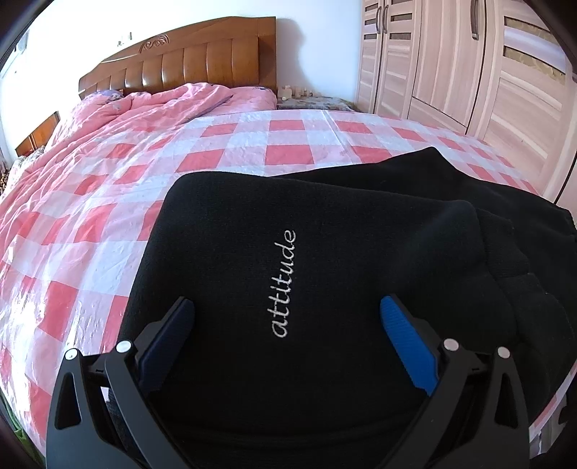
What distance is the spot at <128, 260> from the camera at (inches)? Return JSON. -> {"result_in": 5.9}
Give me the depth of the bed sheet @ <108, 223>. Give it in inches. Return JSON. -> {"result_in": 7.1}
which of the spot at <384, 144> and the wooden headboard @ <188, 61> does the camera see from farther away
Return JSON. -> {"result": "wooden headboard @ <188, 61>"}
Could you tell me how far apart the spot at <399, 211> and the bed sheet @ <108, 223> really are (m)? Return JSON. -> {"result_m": 0.278}
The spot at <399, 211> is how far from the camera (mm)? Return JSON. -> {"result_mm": 155}
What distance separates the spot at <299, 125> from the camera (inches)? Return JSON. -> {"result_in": 12.8}
